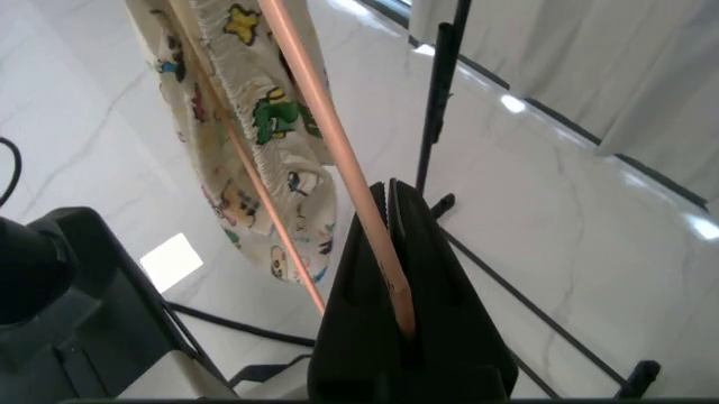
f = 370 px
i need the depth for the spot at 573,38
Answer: 1.25 m, roughly.
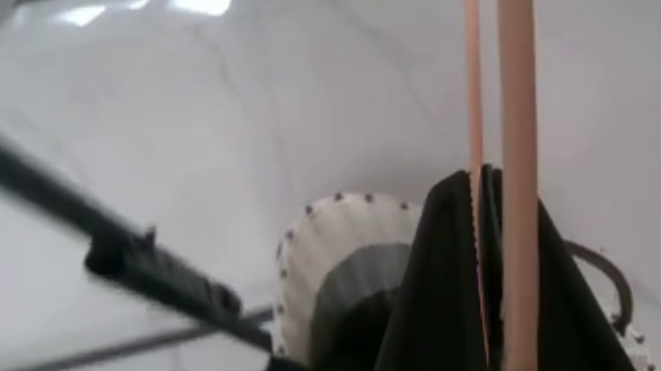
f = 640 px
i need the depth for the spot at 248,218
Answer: 1.18 m, roughly.
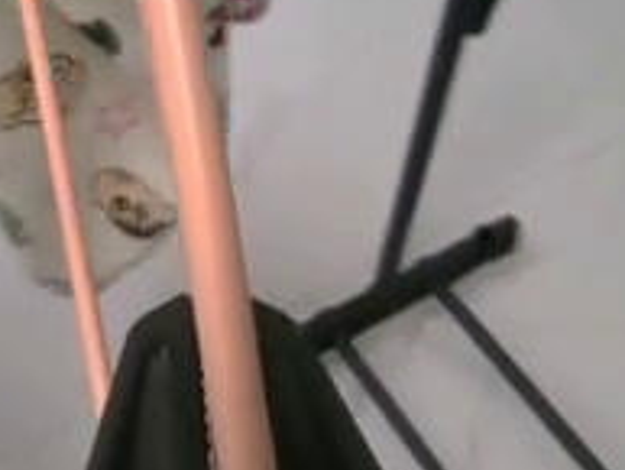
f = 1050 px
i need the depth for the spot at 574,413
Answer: 1.26 m, roughly.
